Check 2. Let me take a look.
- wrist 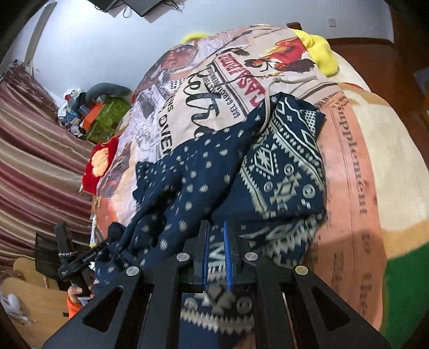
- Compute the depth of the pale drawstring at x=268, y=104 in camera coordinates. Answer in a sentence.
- The z-distance from the camera to the pale drawstring at x=268, y=104 is 191 millimeters.
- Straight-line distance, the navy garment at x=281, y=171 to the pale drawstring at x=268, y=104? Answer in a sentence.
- The straight-line distance between the navy garment at x=281, y=171 and the pale drawstring at x=268, y=104 is 94 millimeters.
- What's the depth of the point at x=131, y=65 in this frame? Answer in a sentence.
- Seen from the camera, the point at x=131, y=65 lies at a depth of 1118 millimeters.
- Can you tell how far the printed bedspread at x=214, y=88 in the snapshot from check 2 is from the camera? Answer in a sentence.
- The z-distance from the camera to the printed bedspread at x=214, y=88 in the snapshot from check 2 is 293 millimeters.
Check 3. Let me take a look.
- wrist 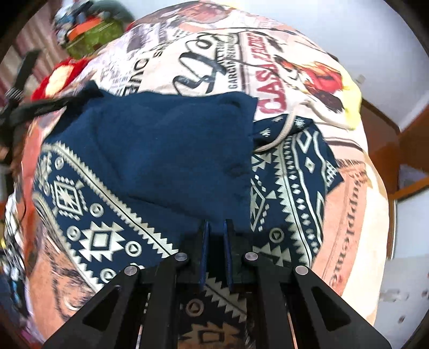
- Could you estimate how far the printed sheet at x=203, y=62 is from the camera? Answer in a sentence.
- The camera sees the printed sheet at x=203, y=62 at a depth of 202 millimeters.
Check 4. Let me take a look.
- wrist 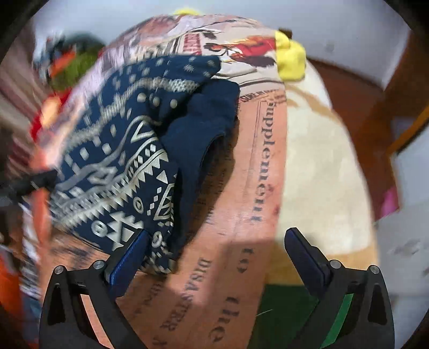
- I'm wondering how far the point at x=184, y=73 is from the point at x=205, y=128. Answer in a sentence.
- The Euclidean distance from the point at x=205, y=128 to the point at x=184, y=73 measures 79 millimeters.
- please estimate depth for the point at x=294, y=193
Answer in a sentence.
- From the look of it, the point at x=294, y=193 is 139 millimeters from the camera.
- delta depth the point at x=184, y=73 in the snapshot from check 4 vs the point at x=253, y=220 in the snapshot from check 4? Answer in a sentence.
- The point at x=184, y=73 in the snapshot from check 4 sits deeper in the scene than the point at x=253, y=220 in the snapshot from check 4, by 20 millimeters.
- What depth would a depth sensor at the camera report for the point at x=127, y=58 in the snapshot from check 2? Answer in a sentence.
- From the look of it, the point at x=127, y=58 in the snapshot from check 2 is 1042 millimeters from the camera.
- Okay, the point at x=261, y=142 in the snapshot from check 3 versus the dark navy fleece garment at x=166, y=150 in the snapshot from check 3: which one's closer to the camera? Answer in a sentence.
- The nearer to the camera, of the point at x=261, y=142 in the snapshot from check 3 and the dark navy fleece garment at x=166, y=150 in the snapshot from check 3, is the dark navy fleece garment at x=166, y=150 in the snapshot from check 3.
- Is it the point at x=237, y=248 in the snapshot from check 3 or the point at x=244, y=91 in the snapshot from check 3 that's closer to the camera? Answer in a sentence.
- Comparing the point at x=237, y=248 in the snapshot from check 3 and the point at x=244, y=91 in the snapshot from check 3, the smaller distance from the camera belongs to the point at x=237, y=248 in the snapshot from check 3.
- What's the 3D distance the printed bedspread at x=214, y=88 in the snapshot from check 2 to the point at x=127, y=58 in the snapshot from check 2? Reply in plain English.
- Straight-line distance, the printed bedspread at x=214, y=88 in the snapshot from check 2 to the point at x=127, y=58 in the snapshot from check 2: 1451 millimeters.
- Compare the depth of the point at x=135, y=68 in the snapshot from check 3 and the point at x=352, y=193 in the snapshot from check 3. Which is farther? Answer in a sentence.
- Of the point at x=135, y=68 in the snapshot from check 3 and the point at x=352, y=193 in the snapshot from check 3, the camera is farther from the point at x=135, y=68 in the snapshot from check 3.
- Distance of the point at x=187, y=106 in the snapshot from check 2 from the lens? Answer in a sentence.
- The estimated depth of the point at x=187, y=106 in the snapshot from check 2 from the camera is 328 millimeters.
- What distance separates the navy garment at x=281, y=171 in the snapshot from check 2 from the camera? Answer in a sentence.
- The navy garment at x=281, y=171 in the snapshot from check 2 sits 162 millimeters from the camera.
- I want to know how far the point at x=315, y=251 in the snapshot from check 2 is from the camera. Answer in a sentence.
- The estimated depth of the point at x=315, y=251 in the snapshot from check 2 from the camera is 124 millimeters.
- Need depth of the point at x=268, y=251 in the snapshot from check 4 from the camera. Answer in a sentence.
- The estimated depth of the point at x=268, y=251 in the snapshot from check 4 from the camera is 119 millimeters.
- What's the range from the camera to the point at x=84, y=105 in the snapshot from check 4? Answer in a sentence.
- The camera is separated from the point at x=84, y=105 in the snapshot from check 4 by 340 millimeters.
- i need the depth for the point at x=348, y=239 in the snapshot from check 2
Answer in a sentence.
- The distance from the camera to the point at x=348, y=239 in the snapshot from check 2 is 108 millimeters.
